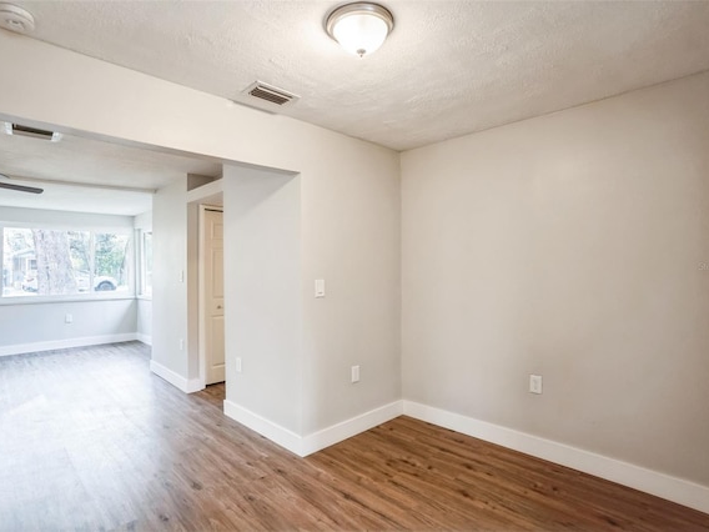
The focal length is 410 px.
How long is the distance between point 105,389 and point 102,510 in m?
2.67

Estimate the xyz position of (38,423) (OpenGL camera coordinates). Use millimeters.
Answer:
(-2770, -1381, -3512)

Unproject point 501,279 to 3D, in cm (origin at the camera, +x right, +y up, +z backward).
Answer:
(110, -10, -313)

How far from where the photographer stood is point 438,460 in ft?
9.43

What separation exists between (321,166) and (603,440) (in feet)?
8.71

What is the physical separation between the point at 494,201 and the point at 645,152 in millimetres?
955

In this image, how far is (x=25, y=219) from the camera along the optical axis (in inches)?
256

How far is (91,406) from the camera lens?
397 centimetres

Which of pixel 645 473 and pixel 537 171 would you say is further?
pixel 537 171

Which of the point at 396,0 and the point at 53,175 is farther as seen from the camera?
the point at 53,175

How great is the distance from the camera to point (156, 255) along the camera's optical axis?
17.2 ft

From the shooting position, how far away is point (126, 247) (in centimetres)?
765

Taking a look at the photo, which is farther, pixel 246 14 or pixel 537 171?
pixel 537 171

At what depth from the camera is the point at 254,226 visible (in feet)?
11.1

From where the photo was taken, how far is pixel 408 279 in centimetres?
373

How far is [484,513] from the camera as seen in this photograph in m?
2.27

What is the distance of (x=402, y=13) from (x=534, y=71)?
37.6 inches

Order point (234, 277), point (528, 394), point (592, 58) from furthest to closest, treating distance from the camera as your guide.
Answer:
point (234, 277) → point (528, 394) → point (592, 58)

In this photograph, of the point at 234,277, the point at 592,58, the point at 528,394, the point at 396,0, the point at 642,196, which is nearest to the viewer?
the point at 396,0

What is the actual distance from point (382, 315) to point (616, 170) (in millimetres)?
1989

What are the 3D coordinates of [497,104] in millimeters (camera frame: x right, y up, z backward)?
(929, 1055, -2705)

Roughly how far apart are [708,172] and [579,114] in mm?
801

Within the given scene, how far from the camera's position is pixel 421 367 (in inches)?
143
